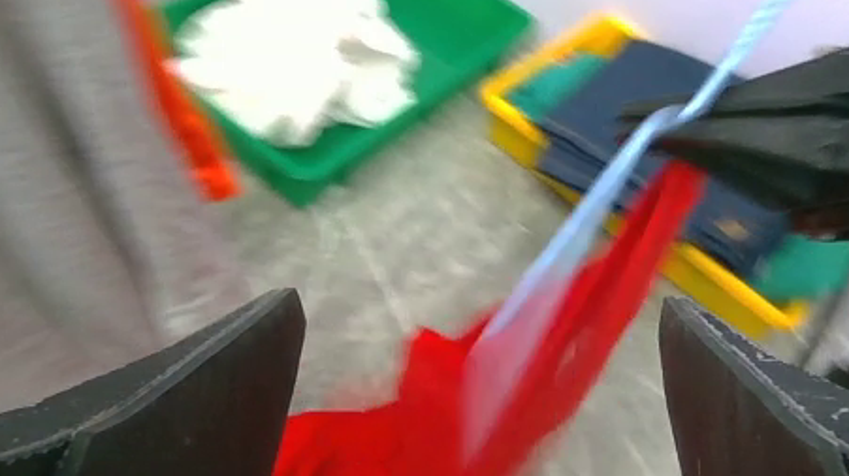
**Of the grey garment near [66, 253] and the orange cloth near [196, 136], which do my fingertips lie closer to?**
The grey garment

